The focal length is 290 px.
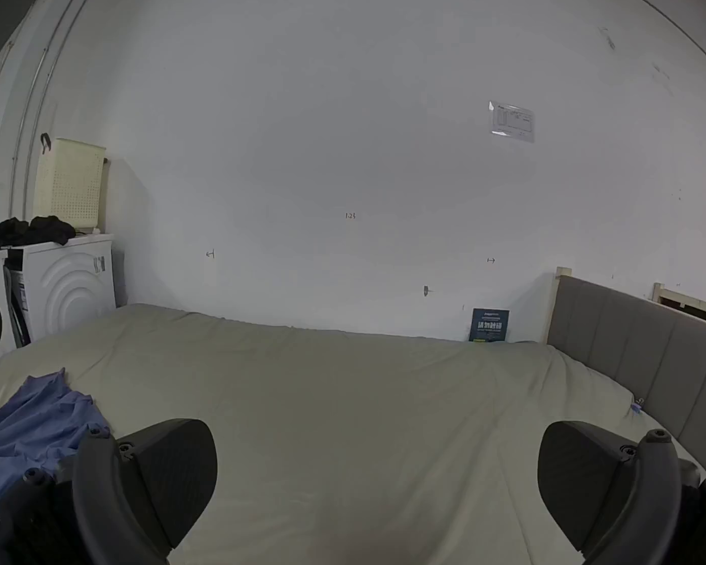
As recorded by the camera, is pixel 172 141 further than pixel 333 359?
Yes

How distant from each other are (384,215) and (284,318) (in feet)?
2.044

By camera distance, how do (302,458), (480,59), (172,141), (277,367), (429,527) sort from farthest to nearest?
(172,141)
(480,59)
(277,367)
(302,458)
(429,527)

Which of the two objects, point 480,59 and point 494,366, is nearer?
point 494,366

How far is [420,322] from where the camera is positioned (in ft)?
3.982

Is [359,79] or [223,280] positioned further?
[223,280]

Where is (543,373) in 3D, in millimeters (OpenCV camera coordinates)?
(609, 294, 761)

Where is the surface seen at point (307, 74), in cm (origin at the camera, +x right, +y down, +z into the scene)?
(-22.3, -93.3, 107.3)

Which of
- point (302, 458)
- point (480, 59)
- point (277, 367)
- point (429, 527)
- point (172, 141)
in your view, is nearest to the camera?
point (429, 527)

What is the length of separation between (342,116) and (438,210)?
1.874 ft

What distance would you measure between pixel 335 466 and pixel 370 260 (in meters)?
0.857

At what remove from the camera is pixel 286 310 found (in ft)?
4.120

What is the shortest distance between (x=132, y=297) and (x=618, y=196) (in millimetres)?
2671

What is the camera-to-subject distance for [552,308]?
1059 millimetres

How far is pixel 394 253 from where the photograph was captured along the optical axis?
3.859 ft

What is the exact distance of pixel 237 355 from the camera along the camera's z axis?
0.851 metres

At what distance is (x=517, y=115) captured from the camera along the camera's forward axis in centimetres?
101.4

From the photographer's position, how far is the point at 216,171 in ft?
3.885

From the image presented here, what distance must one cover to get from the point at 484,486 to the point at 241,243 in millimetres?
1230

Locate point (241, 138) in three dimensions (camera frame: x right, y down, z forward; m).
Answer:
(-0.517, -0.648, 1.150)

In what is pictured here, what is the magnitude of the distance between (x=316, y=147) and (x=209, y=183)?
0.529m

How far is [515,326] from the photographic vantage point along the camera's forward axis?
3.851 ft

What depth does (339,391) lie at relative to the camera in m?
0.707
